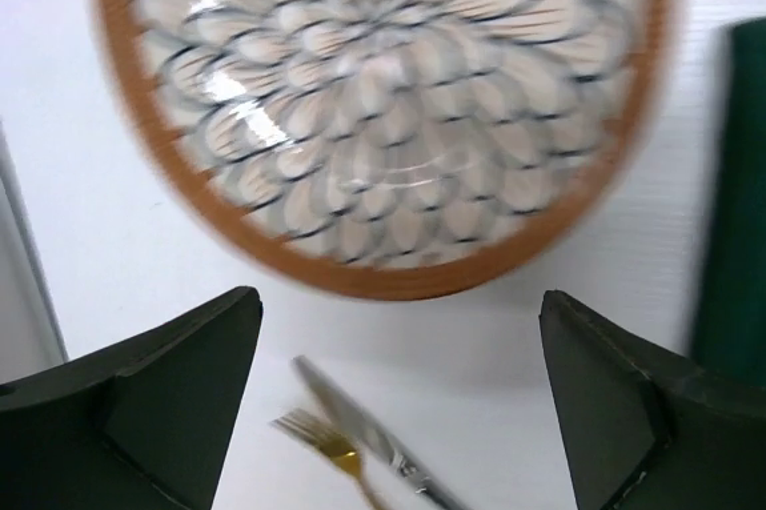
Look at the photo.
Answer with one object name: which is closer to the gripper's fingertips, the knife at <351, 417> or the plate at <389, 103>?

plate

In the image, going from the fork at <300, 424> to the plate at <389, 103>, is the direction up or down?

up

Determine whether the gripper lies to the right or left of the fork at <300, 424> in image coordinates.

right

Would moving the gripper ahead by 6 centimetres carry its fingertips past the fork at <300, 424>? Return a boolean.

True

